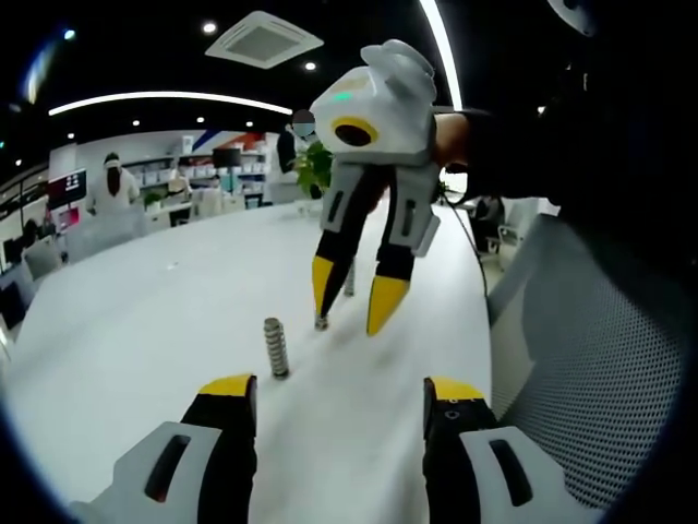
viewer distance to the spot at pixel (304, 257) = 0.48 m
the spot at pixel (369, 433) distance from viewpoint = 0.13 m
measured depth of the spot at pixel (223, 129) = 3.62 m
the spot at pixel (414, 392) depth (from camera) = 0.17 m
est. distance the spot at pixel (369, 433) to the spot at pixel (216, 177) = 4.29 m
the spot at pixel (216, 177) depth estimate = 3.34 m
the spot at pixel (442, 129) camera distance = 0.17 m
